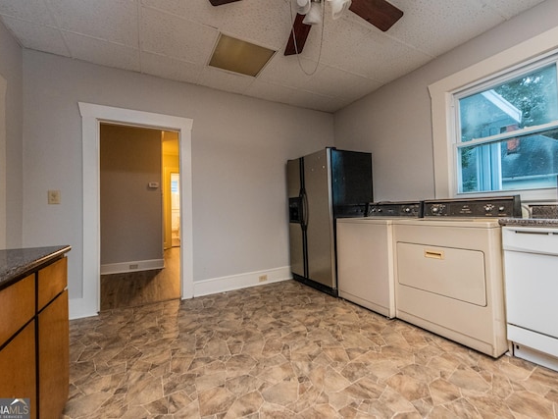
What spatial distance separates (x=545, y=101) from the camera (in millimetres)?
2008

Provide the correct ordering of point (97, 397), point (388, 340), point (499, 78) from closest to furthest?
1. point (97, 397)
2. point (388, 340)
3. point (499, 78)

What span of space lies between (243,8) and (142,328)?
2691 mm

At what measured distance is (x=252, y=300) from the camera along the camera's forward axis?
282 cm

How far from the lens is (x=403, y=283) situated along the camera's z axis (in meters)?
2.21

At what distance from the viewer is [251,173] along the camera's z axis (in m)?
3.40

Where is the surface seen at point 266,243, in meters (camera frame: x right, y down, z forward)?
(-0.17, 0.46, 3.48)

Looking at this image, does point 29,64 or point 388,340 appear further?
point 29,64

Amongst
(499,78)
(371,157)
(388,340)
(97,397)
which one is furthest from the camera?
(371,157)

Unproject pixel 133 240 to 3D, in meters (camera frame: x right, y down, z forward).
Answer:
(-2.50, 0.54, 4.48)

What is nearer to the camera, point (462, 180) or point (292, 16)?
point (292, 16)

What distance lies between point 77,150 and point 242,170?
169 cm

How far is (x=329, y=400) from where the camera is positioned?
1343 mm

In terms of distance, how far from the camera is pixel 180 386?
4.89ft

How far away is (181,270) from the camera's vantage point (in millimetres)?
2945

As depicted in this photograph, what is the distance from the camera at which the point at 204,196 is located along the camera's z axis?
3.10m

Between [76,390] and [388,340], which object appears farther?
[388,340]

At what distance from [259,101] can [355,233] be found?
85.2 inches

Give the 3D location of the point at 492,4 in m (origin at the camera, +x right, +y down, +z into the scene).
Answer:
(1.61, -1.54, 1.94)

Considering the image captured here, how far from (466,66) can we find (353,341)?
265cm

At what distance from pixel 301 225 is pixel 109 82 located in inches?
103

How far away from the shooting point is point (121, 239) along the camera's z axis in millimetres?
4391

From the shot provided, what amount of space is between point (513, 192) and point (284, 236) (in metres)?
2.44
